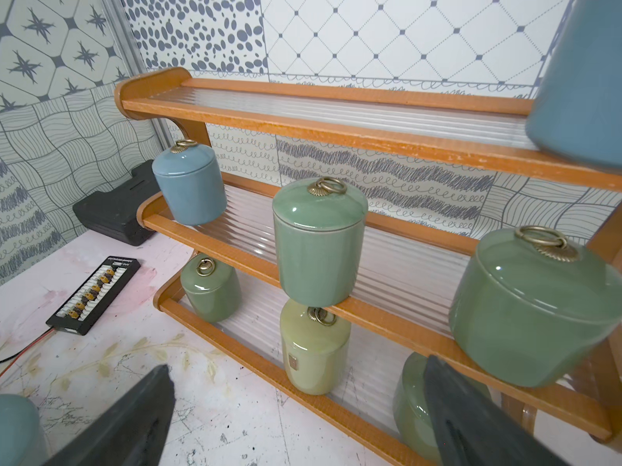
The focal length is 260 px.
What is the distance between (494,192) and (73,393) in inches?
26.86

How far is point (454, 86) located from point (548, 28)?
0.334ft

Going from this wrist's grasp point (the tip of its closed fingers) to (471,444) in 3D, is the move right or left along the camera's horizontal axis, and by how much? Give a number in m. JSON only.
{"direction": "right", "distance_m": 0.049}

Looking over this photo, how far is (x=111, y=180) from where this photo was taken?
653 mm

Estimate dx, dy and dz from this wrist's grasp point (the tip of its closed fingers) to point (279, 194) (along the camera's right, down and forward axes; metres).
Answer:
(-0.023, -0.080, 0.128)

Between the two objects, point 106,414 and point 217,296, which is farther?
point 217,296

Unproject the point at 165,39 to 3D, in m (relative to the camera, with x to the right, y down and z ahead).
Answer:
(-0.325, -0.404, 0.556)

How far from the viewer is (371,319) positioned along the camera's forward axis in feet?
0.761

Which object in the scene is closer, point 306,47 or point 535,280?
point 535,280

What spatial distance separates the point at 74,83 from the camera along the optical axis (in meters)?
0.536

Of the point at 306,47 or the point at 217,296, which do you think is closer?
the point at 217,296

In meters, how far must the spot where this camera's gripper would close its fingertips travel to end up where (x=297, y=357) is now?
0.196

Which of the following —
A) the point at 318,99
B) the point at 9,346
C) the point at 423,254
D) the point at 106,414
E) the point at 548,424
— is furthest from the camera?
the point at 9,346

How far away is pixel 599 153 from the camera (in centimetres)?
12.8

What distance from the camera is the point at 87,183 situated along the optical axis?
23.88 inches

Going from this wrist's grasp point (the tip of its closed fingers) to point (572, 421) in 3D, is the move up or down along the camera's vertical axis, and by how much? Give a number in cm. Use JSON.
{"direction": "down", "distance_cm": 6.4}

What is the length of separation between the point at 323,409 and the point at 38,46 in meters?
0.777

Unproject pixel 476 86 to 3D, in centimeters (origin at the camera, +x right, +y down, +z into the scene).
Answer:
(22.9, -19.1, 37.2)

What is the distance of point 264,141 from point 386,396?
1.669 feet

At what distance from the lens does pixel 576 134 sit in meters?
0.133

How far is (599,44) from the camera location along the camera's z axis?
11.9 cm

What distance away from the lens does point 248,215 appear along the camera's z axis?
356 millimetres

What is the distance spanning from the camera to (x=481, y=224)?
18.99 inches

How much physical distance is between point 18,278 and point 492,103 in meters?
0.802

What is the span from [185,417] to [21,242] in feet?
1.774

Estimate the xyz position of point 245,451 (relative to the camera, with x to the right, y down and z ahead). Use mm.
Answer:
(-75, 230, 297)

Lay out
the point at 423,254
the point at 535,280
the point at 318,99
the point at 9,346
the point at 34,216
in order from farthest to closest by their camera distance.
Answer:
the point at 34,216 → the point at 9,346 → the point at 423,254 → the point at 318,99 → the point at 535,280
